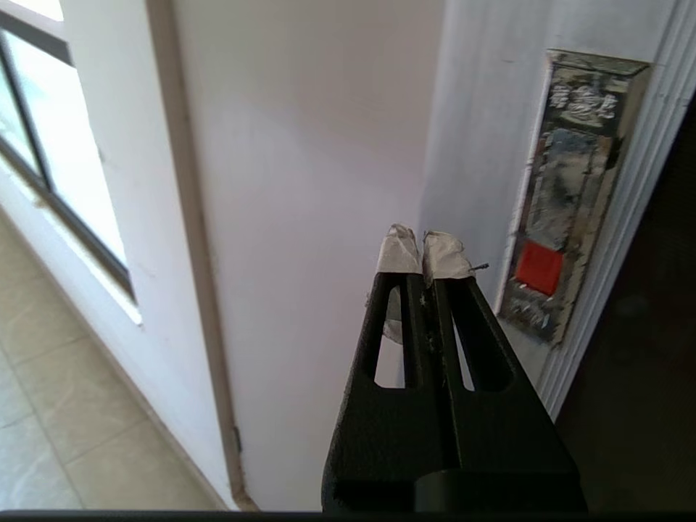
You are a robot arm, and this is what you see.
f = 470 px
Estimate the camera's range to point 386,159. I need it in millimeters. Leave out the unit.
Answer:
469
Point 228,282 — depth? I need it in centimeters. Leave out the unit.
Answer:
84.4
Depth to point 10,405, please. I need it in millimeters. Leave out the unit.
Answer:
1885
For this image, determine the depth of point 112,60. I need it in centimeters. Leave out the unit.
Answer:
76.4
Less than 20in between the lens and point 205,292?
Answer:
No.
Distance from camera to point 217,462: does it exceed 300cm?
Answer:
No.
